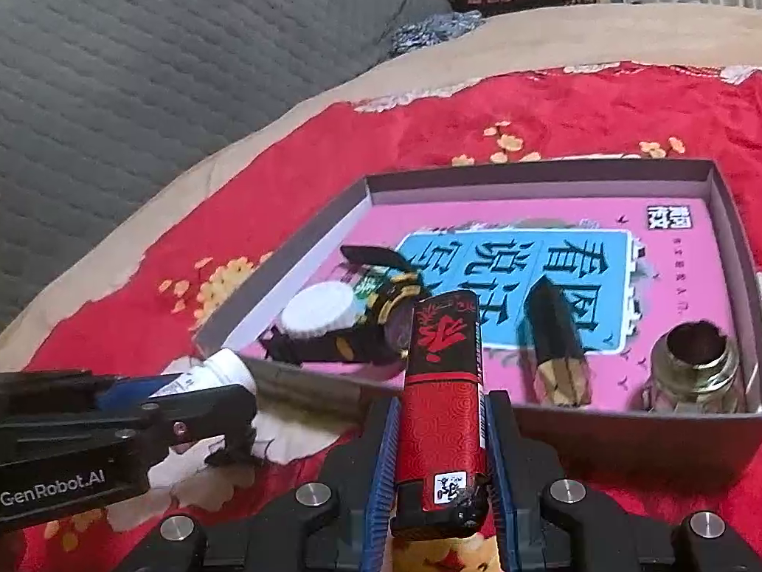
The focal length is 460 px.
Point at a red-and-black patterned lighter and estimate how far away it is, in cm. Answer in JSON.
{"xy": [442, 477], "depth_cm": 9.7}
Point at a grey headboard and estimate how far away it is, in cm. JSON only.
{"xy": [113, 66], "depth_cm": 60.5}
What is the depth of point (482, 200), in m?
0.37
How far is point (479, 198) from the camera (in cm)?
37.5
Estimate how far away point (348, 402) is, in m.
0.21
